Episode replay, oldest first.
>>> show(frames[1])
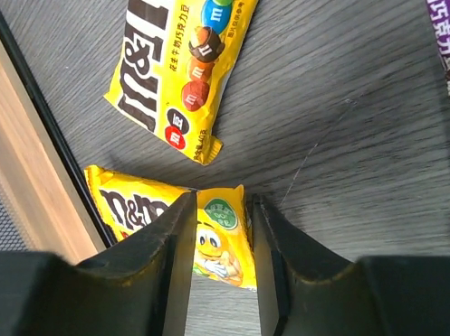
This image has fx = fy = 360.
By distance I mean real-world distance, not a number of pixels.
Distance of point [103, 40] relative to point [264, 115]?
10.2 cm
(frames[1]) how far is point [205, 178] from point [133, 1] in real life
9.0 cm
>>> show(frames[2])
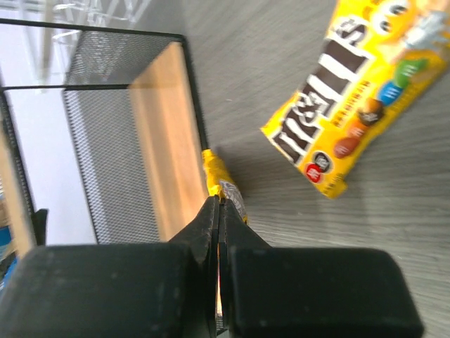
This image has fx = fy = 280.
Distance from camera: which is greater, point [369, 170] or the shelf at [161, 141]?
the shelf at [161, 141]
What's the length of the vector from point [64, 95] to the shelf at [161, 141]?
14.2 cm
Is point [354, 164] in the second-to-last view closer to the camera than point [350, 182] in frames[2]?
yes
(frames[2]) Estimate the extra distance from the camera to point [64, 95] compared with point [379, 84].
22.7 cm
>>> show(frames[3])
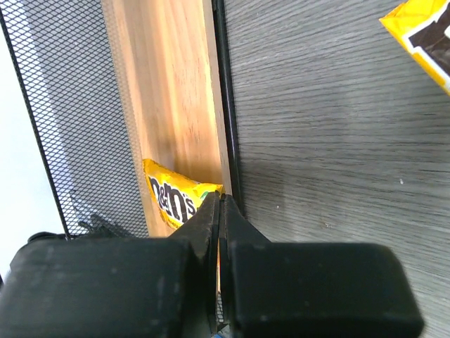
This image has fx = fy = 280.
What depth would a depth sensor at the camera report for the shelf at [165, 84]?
21.2 cm
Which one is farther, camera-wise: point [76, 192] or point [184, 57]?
point [76, 192]
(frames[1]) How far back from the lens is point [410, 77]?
10.8 cm
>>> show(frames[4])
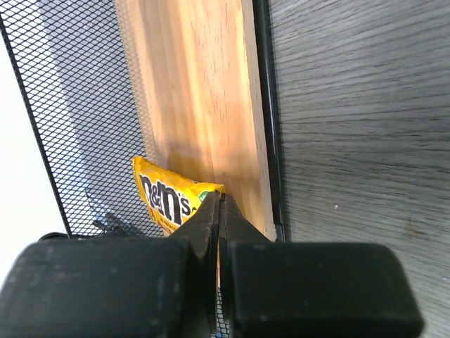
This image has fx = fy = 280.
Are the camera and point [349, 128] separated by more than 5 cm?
yes
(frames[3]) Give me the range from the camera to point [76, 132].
51.6 cm
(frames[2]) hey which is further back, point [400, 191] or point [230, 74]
point [230, 74]
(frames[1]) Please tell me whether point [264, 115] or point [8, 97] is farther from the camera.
point [8, 97]
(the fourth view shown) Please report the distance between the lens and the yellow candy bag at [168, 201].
18.5 cm
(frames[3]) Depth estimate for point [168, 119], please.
22.1 cm
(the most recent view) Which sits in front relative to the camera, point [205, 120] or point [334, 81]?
point [334, 81]
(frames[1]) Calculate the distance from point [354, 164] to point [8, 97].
23.9 cm
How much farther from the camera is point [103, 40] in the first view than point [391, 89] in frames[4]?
9.0 cm
